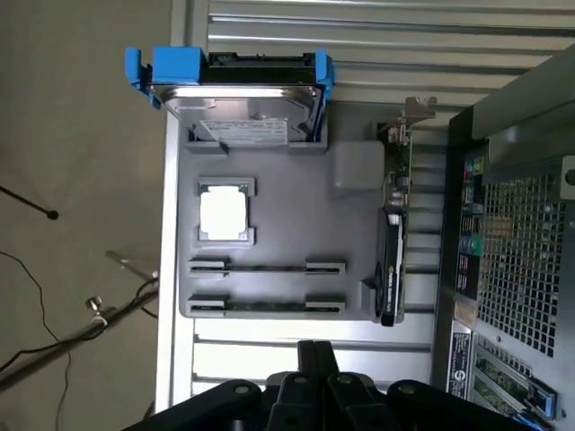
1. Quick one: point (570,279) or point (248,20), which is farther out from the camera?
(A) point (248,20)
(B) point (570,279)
(A) point (248,20)
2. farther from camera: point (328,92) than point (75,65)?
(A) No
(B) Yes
(A) No
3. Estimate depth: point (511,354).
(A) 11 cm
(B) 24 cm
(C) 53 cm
(B) 24 cm
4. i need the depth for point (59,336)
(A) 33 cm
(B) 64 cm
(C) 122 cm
(C) 122 cm
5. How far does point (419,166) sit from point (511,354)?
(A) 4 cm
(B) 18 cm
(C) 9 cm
(B) 18 cm
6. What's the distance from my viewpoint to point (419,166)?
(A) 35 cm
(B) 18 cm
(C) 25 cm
(A) 35 cm
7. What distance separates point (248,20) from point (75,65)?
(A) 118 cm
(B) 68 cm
(A) 118 cm
